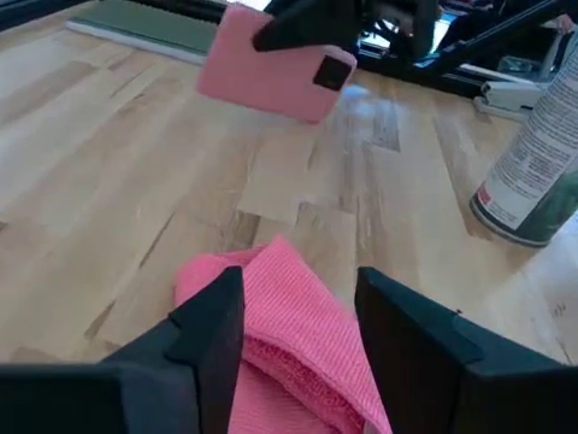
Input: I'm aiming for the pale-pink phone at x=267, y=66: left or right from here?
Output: Left
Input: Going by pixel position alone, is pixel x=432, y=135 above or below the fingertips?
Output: Above
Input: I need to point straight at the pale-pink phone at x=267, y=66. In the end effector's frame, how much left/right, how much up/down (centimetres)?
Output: 1.1 cm to the left, then 6.4 cm up
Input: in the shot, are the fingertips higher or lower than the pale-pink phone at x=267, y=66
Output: Lower
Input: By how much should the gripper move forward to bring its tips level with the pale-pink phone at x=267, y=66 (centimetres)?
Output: About 23.5 cm
